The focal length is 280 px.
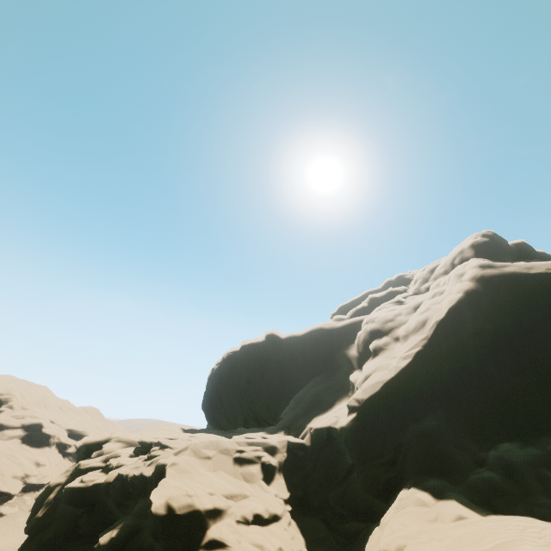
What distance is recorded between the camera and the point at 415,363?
18.4 meters

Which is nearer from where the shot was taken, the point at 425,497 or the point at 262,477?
the point at 425,497

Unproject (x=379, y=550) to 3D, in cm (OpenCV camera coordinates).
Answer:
(368, 977, 978)

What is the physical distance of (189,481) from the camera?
1256 cm

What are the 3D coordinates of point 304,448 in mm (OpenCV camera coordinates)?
(2041, 12279, 19500)

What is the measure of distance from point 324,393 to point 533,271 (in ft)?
62.8

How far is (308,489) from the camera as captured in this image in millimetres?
16906

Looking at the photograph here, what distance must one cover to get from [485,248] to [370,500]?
29.2 metres

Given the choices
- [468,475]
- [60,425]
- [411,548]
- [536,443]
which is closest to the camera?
[411,548]

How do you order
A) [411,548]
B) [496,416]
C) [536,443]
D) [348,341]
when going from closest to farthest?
1. [411,548]
2. [536,443]
3. [496,416]
4. [348,341]

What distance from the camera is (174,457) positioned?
48.6ft

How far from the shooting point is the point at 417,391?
691 inches

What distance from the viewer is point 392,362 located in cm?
2011

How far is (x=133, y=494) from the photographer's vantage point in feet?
51.0

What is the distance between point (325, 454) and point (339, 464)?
1.10 metres

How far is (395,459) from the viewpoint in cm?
1473

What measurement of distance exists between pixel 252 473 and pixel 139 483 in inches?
234

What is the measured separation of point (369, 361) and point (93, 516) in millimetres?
21894

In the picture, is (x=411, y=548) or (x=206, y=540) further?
(x=206, y=540)

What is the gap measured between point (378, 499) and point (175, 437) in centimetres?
1418

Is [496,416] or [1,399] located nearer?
[496,416]

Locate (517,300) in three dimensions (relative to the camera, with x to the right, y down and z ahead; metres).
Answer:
(16.98, 1.72, 19.30)

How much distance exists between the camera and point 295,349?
36094mm
